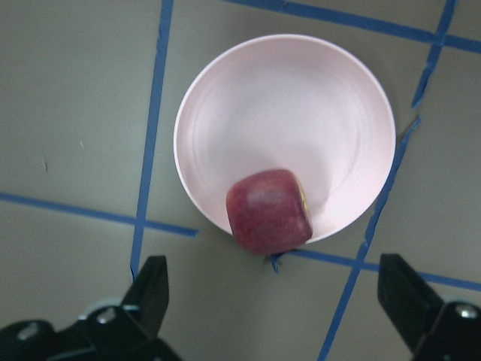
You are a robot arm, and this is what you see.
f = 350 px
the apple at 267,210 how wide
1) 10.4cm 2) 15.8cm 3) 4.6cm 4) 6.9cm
4)
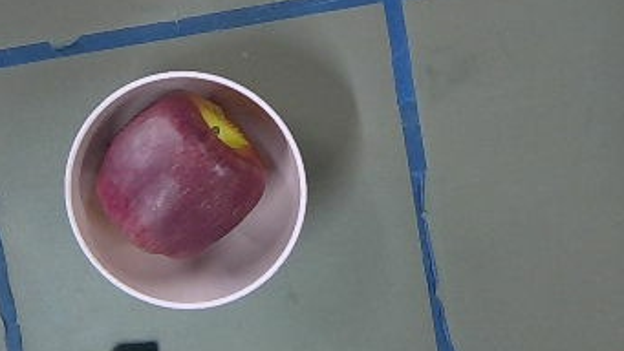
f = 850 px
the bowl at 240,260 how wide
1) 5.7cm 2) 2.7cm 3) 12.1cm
3)
